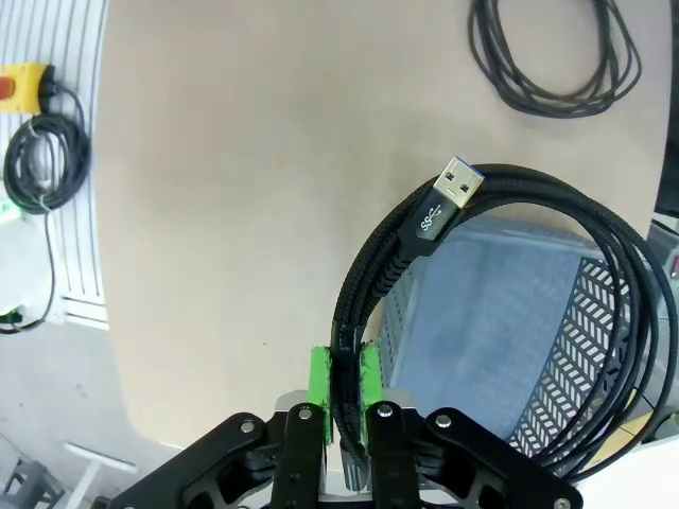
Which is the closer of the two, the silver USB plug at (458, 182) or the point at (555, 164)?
Between the silver USB plug at (458, 182) and the point at (555, 164), the one that comes first in depth is the silver USB plug at (458, 182).
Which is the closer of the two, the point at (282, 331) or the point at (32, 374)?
Between the point at (282, 331) and the point at (32, 374), the one that comes first in depth is the point at (282, 331).
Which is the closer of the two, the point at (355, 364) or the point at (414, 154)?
Between the point at (355, 364) and the point at (414, 154), the one that comes first in depth is the point at (355, 364).
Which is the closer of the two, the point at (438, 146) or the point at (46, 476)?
Between the point at (438, 146) and the point at (46, 476), the one that comes first in depth is the point at (438, 146).
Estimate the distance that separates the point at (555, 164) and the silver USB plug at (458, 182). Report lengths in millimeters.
A straight line from the point at (555, 164) to the silver USB plug at (458, 182) would be 272 mm long.
